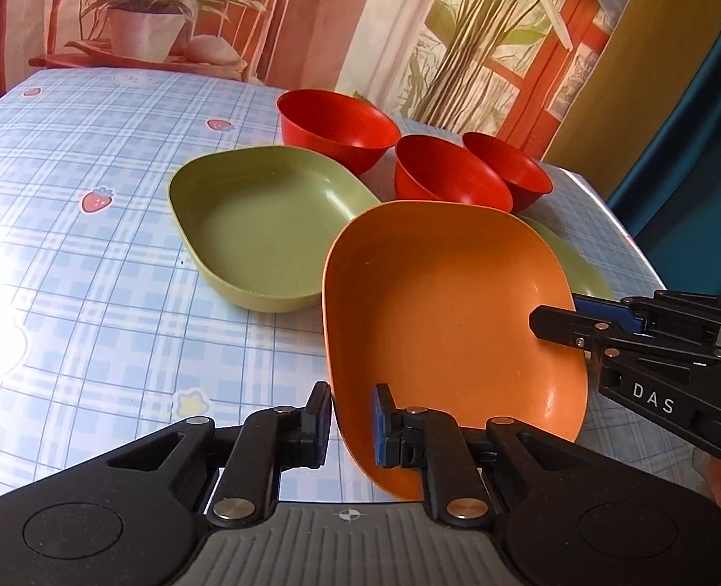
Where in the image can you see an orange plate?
(442, 311)

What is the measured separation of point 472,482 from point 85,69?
0.596 metres

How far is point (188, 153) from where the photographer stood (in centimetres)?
31.4

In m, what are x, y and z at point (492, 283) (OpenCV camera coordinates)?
(0.073, -0.005, 0.217)

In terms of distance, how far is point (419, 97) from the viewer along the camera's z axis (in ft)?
1.891

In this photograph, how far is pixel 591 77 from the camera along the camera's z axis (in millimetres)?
516

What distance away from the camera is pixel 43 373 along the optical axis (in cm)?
16.1

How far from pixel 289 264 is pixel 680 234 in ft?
2.189

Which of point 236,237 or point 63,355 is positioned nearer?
point 63,355

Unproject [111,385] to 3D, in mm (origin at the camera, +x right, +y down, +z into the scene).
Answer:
(-127, 47, 174)

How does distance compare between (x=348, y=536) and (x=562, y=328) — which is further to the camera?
(x=562, y=328)

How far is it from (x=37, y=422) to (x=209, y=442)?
0.470ft

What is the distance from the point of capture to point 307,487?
0.589ft

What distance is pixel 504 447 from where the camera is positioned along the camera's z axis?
80 millimetres

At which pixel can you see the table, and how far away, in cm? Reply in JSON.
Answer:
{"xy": [66, 268], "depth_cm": 20.5}

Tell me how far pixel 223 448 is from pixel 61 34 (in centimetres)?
72.6

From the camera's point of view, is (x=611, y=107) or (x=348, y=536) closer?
(x=348, y=536)

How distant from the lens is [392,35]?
0.496m

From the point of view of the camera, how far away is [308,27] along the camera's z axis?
0.483 meters
